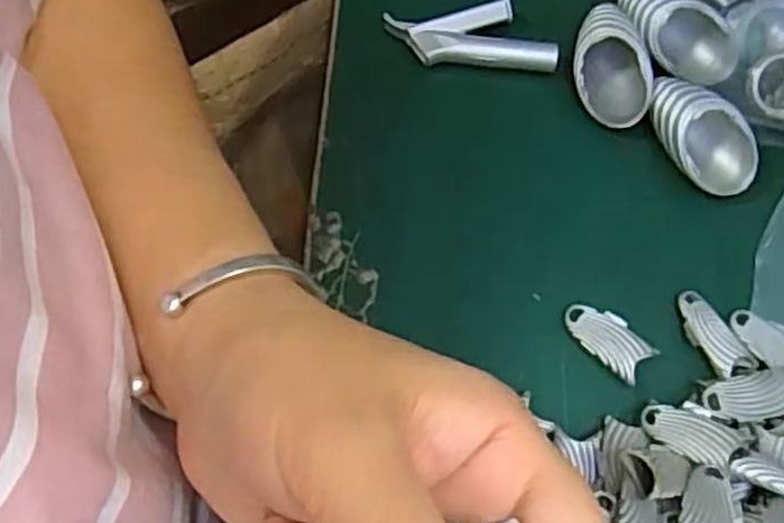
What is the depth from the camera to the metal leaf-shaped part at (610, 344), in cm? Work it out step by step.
Edge pixels: (569, 306), (638, 364)
Physical size parallel to the image plane ≈ 3.0 cm
Size in the image = √((638 - 569)² + (364 - 306)²) = 90 px
Focal length ≈ 800 px
Depth = focal length · physical size / size in the image = 800 · 3.0 / 90 = 26.7 cm
